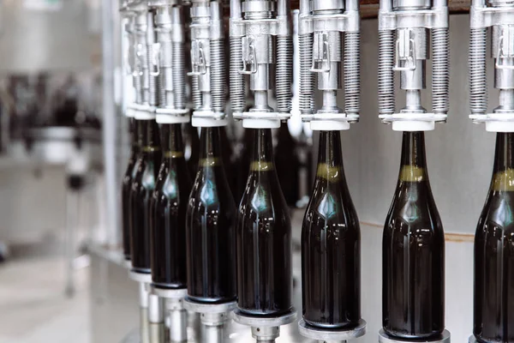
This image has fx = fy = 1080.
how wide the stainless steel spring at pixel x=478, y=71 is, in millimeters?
22 mm

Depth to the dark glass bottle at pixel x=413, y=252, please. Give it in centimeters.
155.9 cm

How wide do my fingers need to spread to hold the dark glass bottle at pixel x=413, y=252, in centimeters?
8.9 cm

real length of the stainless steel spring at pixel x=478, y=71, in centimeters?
11.5 cm

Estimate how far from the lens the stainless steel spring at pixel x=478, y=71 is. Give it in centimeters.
146.4 cm

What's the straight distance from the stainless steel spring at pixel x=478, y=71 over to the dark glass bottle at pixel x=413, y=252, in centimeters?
28.0 cm

